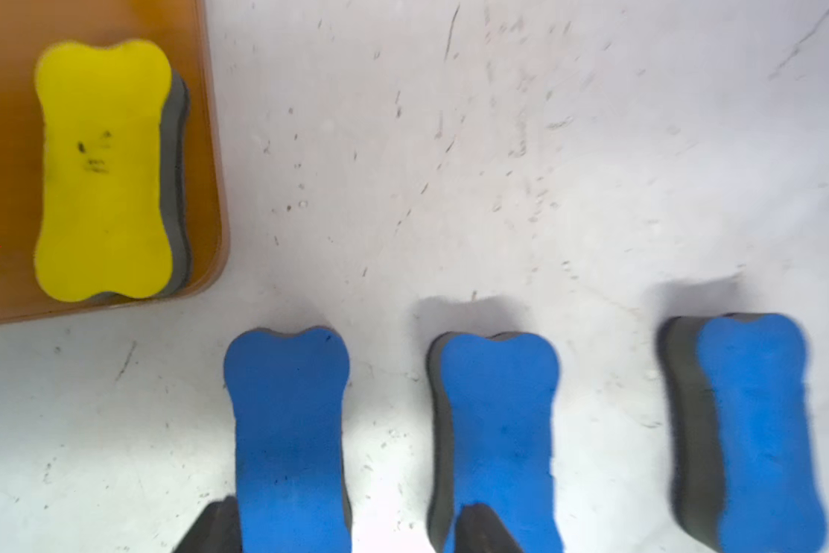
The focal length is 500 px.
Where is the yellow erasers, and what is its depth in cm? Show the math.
Pixel: (102, 169)
Edge pixels: (110, 46), (112, 294)
Apparent size = √((112 - 110)² + (294 - 46)²) = 248 px
Actual size ≈ 6.7 cm
Distance = focal length × actual size / apparent size = 500 × 6.7 / 248 = 13.5 cm
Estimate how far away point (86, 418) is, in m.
0.166
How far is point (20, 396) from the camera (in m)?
0.166
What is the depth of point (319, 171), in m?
0.177
